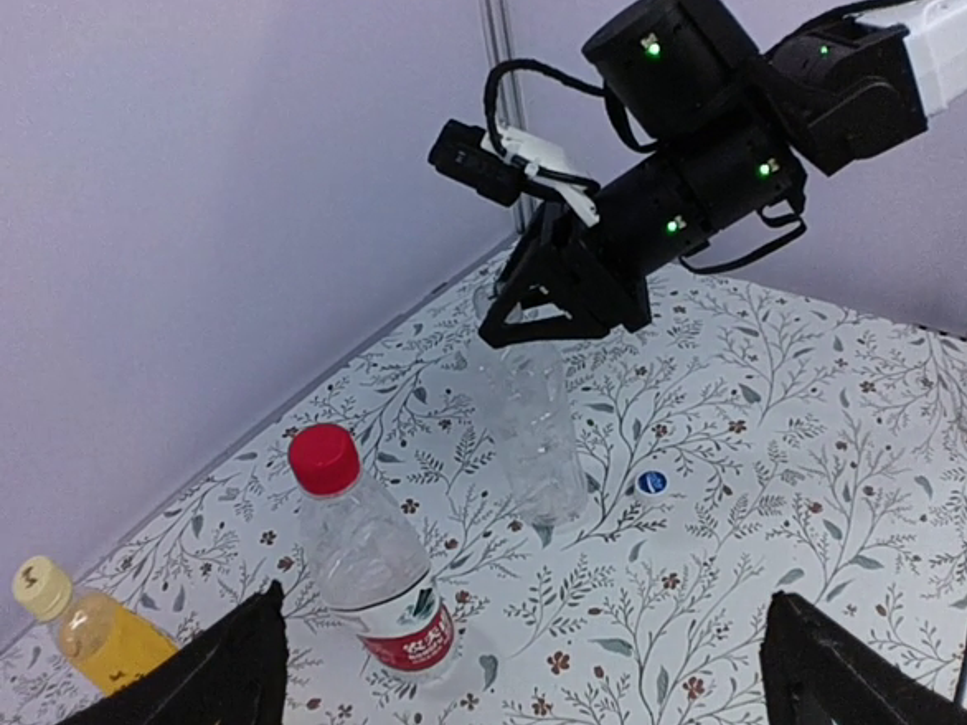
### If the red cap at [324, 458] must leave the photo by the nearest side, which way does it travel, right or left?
left

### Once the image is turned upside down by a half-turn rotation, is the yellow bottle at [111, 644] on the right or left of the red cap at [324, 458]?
right

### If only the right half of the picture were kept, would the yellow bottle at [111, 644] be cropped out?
yes

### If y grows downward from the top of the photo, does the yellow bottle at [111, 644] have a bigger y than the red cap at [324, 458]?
yes

